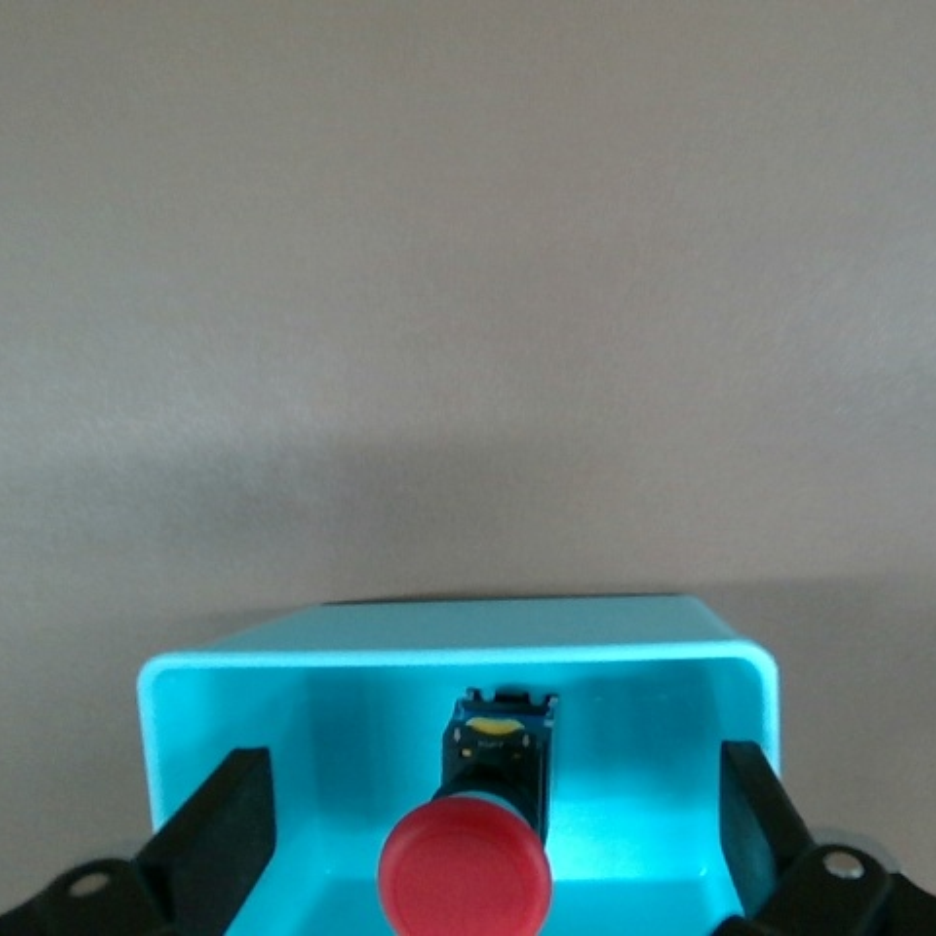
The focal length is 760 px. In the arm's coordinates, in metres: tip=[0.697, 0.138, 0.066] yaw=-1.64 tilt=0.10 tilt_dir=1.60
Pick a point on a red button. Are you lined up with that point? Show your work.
Red button: at (467, 868)
Going straight down, the gripper lands at: (538, 653)
Gap right in the image ≈ -0.008 m
Gap up in the image ≈ -0.021 m
Image right, in the arm's axes = (cos(yaw), sin(yaw)) = (cos(-1.64), sin(-1.64)) = (-0.069, -0.998)
Image up, in the arm's axes = (-sin(yaw), cos(yaw)) = (0.998, -0.069)
Move = gap right × image right + gap up × image up = -0.008 × (-0.069, -0.998) + (-0.021) × (0.998, -0.069) = (-0.020, 0.009) m
Goal = tip + move = (0.697, 0.138) + (-0.020, 0.009) = (0.677, 0.147) m
Distance to move = √((-0.020)² + 0.009²) = 0.022 m
Lined up (within 0.02 m)? 0.022 ≥ 0.02, so no
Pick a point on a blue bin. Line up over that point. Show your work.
Blue bin: at (340, 687)
Going straight down, the gripper lands at: (538, 653)
Gap right in the image ≈ -0.064 m
Gap up in the image ≈ -0.011 m
Image right, in the arm's axes = (cos(yaw), sin(yaw)) = (cos(-1.64), sin(-1.64)) = (-0.069, -0.998)
Image up, in the arm's axes = (-sin(yaw), cos(yaw)) = (0.998, -0.069)
Move = gap right × image right + gap up × image up = -0.064 × (-0.069, -0.998) + (-0.011) × (0.998, -0.069) = (-0.007, 0.065) m
Goal = tip + move = (0.697, 0.138) + (-0.007, 0.065) = (0.690, 0.203) m
Distance to move = √((-0.007)² + 0.065²) = 0.065 m
Lined up already (within 0.02 m)? 0.065 ≥ 0.02, so no
